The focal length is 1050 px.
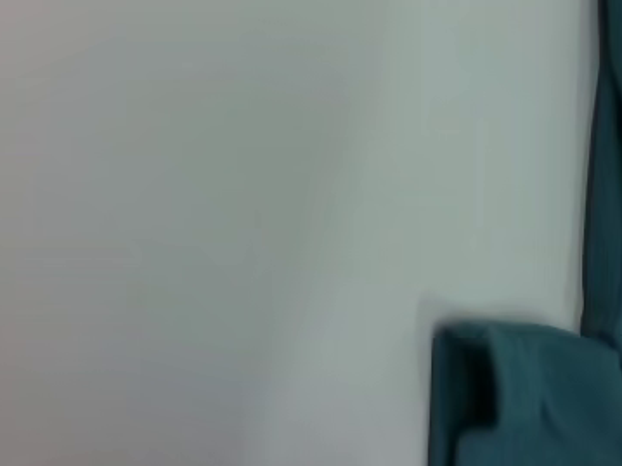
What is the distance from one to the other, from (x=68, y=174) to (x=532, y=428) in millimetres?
133

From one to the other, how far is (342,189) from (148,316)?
0.180 feet

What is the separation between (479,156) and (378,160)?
41 millimetres

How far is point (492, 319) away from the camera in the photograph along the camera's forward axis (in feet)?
0.767

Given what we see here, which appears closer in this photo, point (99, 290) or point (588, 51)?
point (99, 290)

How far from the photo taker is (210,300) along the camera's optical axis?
6.48 inches

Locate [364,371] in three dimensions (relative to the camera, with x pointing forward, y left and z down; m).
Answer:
(0.195, -0.010, 0.026)

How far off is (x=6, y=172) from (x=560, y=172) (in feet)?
0.565

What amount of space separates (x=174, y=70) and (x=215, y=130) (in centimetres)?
1.2

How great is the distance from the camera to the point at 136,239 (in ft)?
0.505

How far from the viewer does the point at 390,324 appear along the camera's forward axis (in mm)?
203

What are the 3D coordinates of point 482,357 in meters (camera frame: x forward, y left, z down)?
(0.228, -0.037, 0.027)

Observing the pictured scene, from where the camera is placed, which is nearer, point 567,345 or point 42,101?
point 42,101

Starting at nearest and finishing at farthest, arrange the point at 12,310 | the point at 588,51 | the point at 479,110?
the point at 12,310
the point at 479,110
the point at 588,51

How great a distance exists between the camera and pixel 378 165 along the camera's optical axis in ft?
0.678

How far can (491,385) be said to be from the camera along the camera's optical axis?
22.7cm

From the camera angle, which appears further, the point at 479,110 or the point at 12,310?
the point at 479,110

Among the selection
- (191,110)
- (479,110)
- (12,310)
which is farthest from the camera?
(479,110)

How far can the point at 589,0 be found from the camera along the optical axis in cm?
30.4

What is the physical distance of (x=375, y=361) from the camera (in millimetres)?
198

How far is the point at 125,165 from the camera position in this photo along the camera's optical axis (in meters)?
0.154

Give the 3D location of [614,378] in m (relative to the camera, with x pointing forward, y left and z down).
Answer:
(0.264, -0.076, 0.036)

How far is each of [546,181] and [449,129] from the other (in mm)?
48
